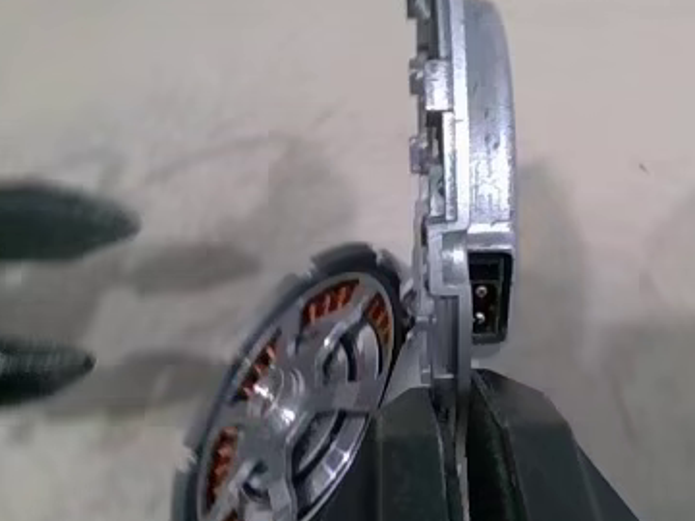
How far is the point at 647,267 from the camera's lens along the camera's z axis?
22.4 centimetres

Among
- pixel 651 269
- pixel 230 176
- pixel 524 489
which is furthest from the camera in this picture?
pixel 230 176

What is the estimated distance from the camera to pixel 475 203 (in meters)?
0.10

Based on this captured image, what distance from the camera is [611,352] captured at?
0.21 meters

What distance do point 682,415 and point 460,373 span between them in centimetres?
12.3

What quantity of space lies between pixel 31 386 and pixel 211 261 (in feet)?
0.47

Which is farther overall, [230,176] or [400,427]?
[230,176]

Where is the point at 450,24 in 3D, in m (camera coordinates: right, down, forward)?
(0.014, -0.032, 0.107)

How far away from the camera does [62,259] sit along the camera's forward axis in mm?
240

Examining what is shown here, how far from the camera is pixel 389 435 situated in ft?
0.25

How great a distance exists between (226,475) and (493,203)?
0.405 ft

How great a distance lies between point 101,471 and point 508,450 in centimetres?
23.6

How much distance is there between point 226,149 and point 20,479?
0.18 m

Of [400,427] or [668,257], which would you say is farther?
[668,257]

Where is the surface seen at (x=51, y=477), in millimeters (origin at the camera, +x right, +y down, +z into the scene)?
(-111, 82, 284)

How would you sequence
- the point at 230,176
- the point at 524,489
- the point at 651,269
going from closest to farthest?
the point at 524,489
the point at 651,269
the point at 230,176

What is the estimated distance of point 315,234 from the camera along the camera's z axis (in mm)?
312

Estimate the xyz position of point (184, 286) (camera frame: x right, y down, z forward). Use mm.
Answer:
(-68, 11, 325)

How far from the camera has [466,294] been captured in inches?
3.64

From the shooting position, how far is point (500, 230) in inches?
3.81

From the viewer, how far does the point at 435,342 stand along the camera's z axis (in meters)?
0.09

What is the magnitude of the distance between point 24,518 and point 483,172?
248mm

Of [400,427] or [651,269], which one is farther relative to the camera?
[651,269]
